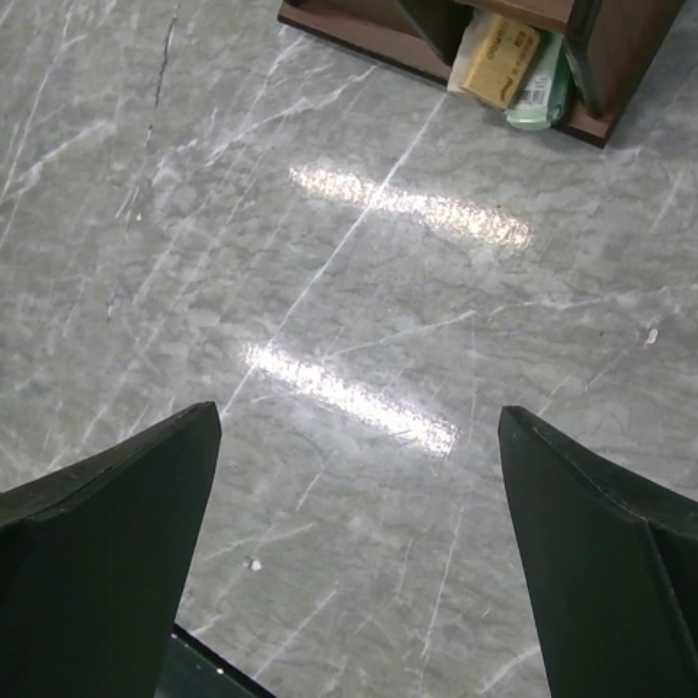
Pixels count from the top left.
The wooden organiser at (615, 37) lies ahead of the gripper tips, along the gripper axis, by 0.133 m.
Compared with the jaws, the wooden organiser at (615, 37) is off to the right.
